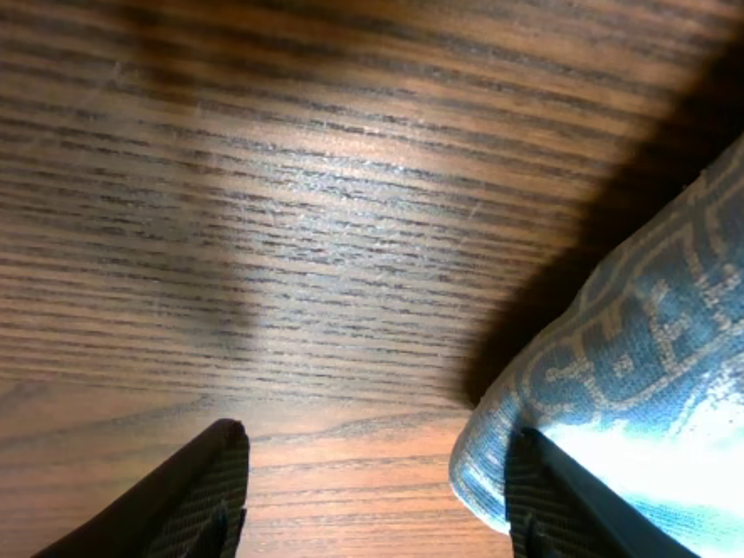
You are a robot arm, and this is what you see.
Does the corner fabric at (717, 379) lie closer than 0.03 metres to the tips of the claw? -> no
